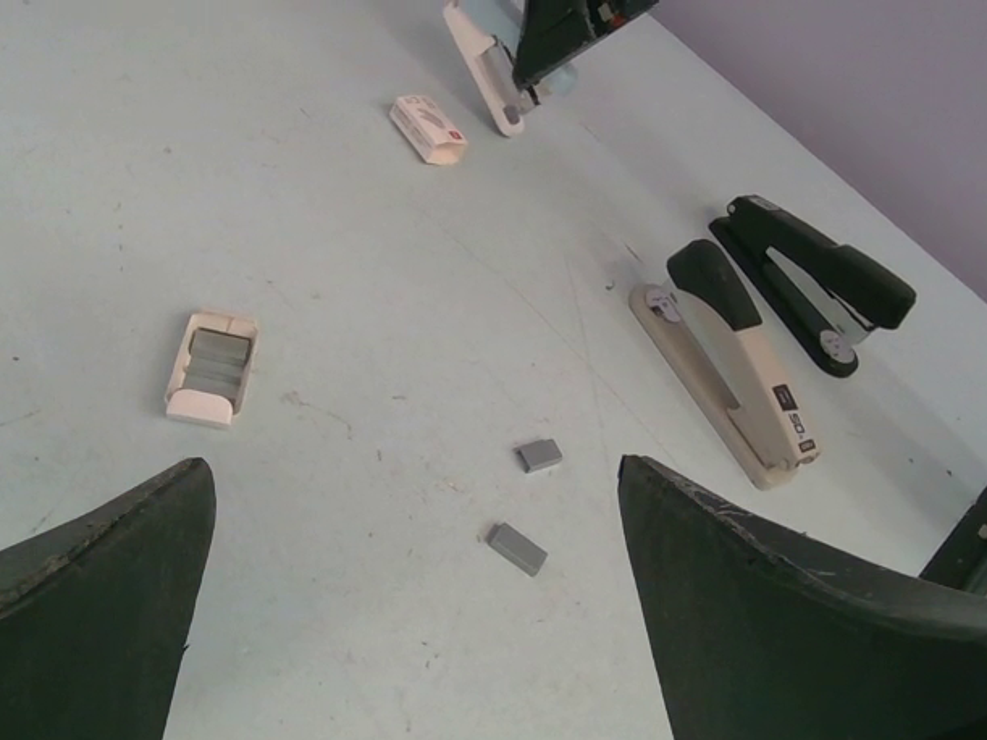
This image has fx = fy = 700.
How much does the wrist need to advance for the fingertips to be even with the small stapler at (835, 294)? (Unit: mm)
271 millimetres

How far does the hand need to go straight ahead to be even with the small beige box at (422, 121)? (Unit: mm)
365 millimetres

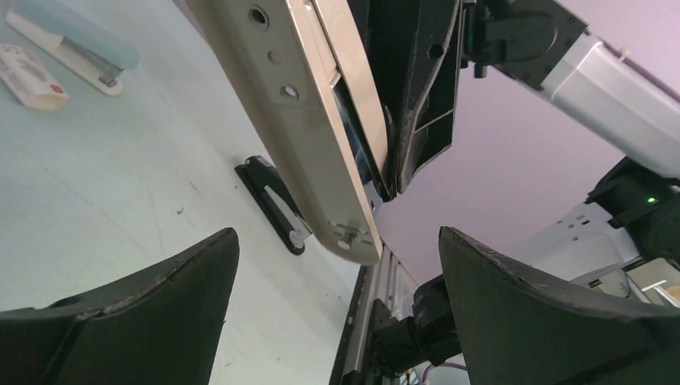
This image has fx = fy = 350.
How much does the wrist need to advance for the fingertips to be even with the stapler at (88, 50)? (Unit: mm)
249 millimetres

